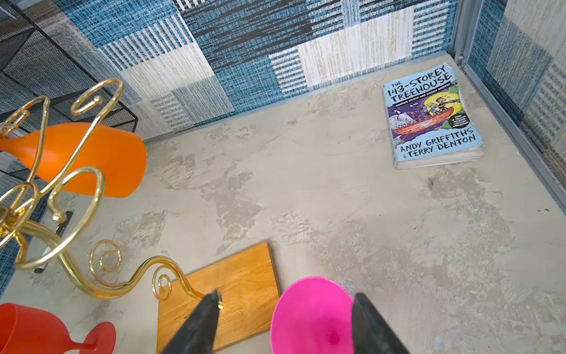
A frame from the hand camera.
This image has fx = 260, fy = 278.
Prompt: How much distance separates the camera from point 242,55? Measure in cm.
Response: 59.4 cm.

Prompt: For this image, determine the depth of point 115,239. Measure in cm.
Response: 59.6 cm.

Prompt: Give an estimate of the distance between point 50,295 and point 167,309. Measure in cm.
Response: 33.8 cm.

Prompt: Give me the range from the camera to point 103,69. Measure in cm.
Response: 60.6 cm.

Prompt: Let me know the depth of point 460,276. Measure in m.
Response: 0.358 m.

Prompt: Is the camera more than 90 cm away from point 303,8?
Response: No.

